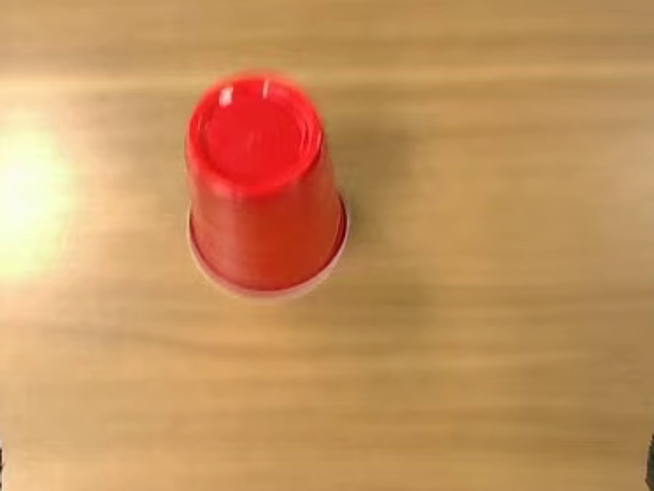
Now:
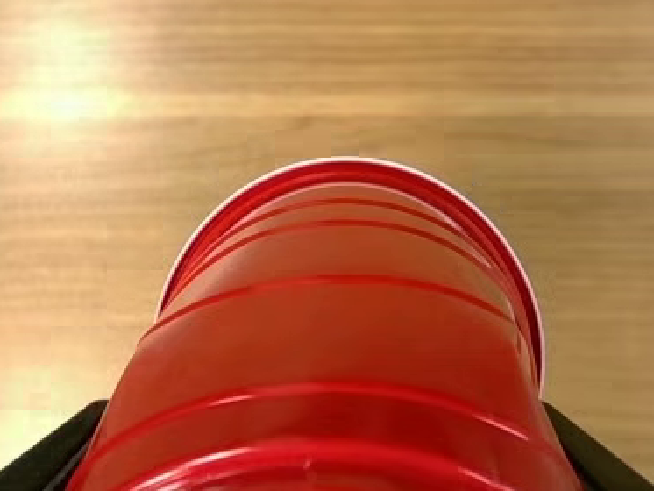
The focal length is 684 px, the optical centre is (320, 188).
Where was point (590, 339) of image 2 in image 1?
[433, 223]
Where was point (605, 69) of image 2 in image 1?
[435, 52]
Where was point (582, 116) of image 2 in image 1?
[421, 81]
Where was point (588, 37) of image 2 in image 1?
[422, 33]
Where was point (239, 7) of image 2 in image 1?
[181, 20]
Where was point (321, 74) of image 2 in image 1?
[240, 61]
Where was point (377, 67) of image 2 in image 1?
[279, 55]
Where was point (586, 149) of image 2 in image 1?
[424, 102]
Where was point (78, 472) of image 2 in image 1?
on the gripper
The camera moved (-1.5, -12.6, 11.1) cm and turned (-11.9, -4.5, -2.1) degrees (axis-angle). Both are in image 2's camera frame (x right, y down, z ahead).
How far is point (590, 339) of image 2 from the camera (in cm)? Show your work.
Same point in image 1: (433, 223)
Lens distortion: small
Without the rotation = (433, 223) rotated by (11.9, 4.5, 2.1) degrees = (492, 85)
Disparity in y = 85 − 339 = -254 px
Pixels from centre = 85 − 188 = -103 px
Depth = (focal length × move down − pixels from centre × move ahead) / disparity = (684 × (-12.6) − (-103) × 11.1) / (-254) = (-8618.4 − (-1143.3)) / (-254) = -7475.1 / (-254) = 29.4 cm
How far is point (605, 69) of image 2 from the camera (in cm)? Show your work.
Same point in image 1: (435, 52)
Lens distortion: small
Without the rotation = (435, 52) rotated by (11.9, 4.5, 2.1) degrees = (509, -102)
Disparity in y = -102 − 69 = -171 px
Pixels from centre = -102 − 188 = -290 px
Depth = (focal length × move down − pixels from centre × move ahead) / disparity = (684 × (-12.6) − (-290) × 11.1) / (-171) = (-8618.4 − (-3219)) / (-171) = -5399.4 / (-171) = 31.6 cm
